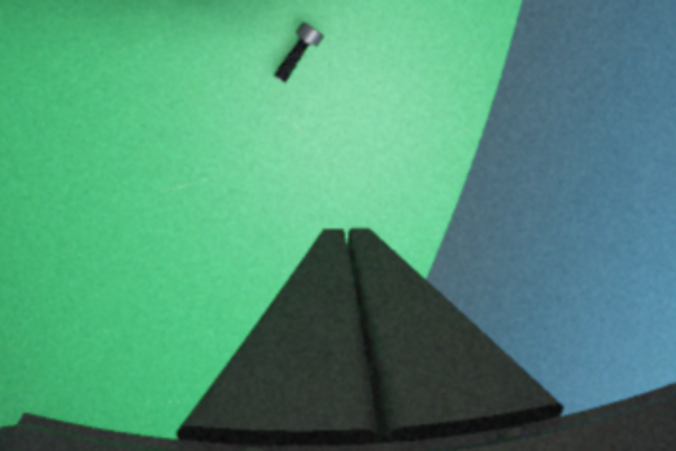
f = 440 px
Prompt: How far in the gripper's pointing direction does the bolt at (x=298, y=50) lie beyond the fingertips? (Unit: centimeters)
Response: 19.7cm

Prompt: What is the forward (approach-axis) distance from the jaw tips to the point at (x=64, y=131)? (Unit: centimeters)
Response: 20.1cm

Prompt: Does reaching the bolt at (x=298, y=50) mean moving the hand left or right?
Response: Left

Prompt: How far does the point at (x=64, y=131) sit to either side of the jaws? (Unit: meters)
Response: Left 0.203m

